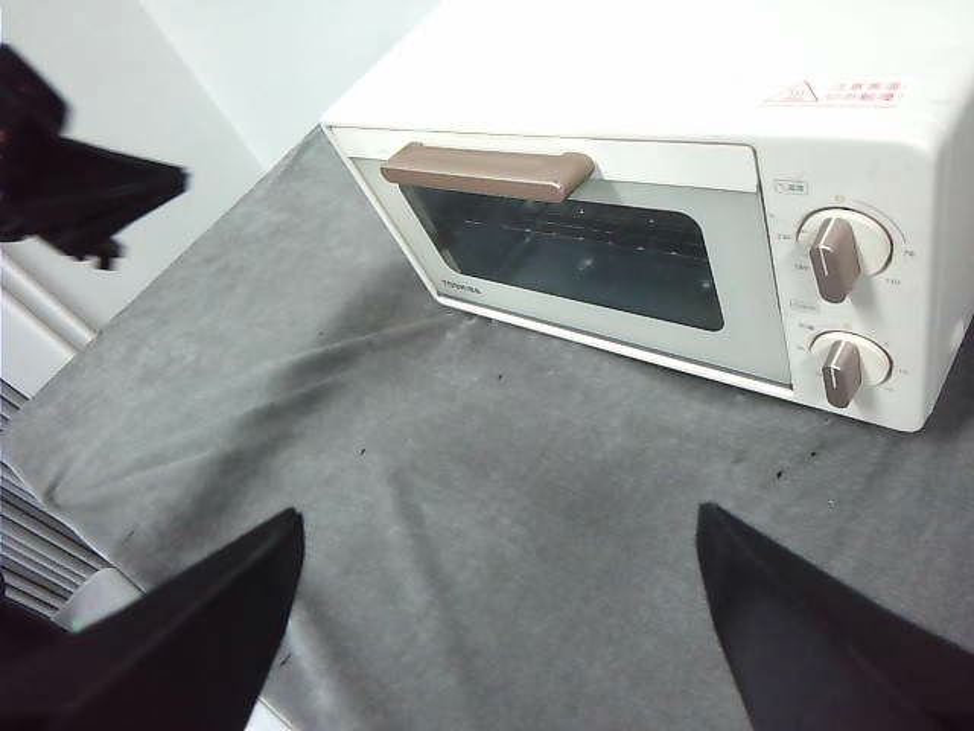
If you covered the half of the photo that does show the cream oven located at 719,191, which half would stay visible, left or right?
Left.

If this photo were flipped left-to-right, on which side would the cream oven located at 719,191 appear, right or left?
Left.

